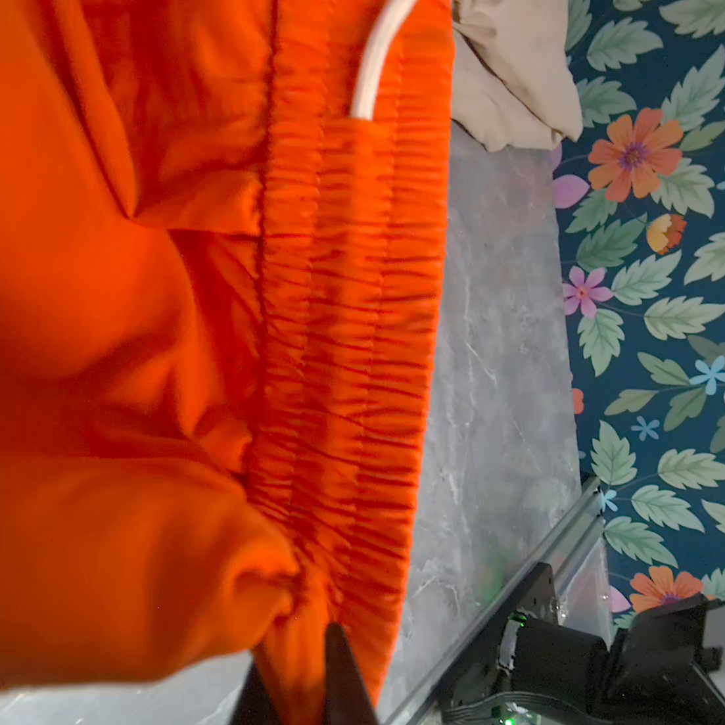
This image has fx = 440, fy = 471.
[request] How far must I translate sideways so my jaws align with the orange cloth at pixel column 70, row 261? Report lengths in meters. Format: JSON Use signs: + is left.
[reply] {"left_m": 0.065}
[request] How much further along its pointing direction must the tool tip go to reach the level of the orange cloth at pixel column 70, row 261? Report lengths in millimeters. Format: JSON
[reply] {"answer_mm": 68}
